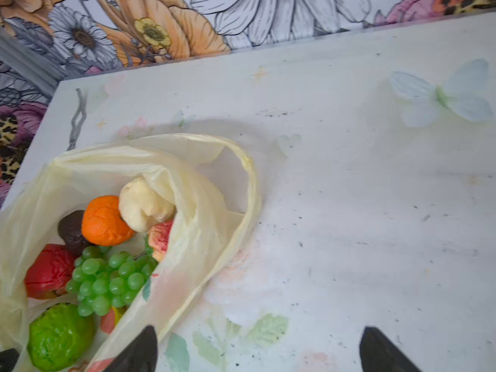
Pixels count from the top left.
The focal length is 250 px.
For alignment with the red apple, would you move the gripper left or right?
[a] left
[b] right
[a]
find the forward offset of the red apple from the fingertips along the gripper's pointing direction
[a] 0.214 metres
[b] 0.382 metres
[a]
